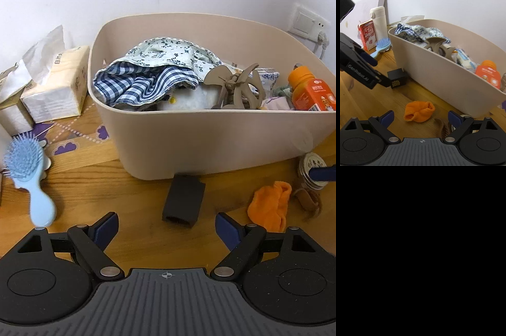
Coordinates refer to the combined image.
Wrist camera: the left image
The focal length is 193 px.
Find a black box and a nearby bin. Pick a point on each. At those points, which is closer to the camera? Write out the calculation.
Black box: pixel (184, 200), depth ~ 17.1 cm
Nearby bin: pixel (220, 145), depth ~ 14.5 cm
Compare the depths: 14.5 < 17.1
Closer: nearby bin
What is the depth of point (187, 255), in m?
0.176
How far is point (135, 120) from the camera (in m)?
0.108
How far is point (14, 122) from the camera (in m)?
0.215
